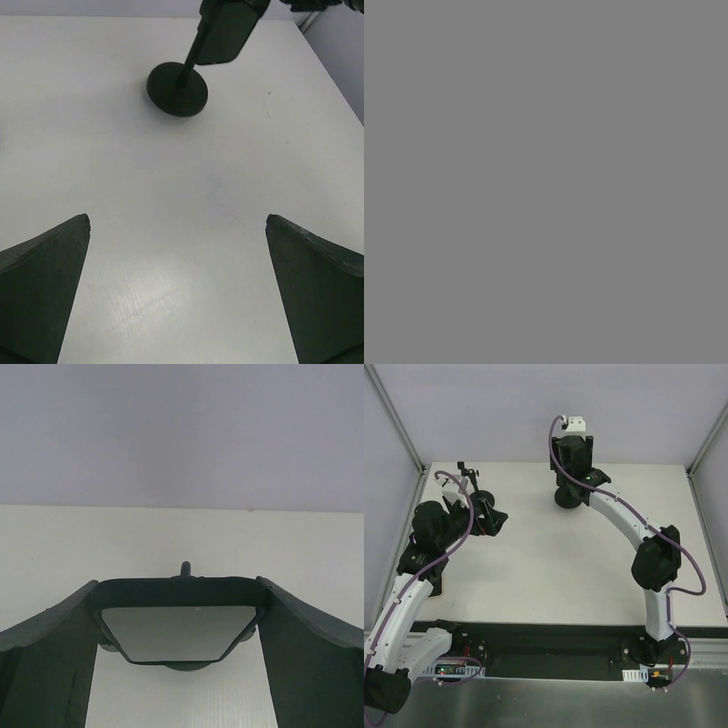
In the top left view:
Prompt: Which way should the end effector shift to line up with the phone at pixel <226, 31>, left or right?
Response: Right

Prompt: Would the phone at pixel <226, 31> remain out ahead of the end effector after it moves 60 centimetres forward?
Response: No

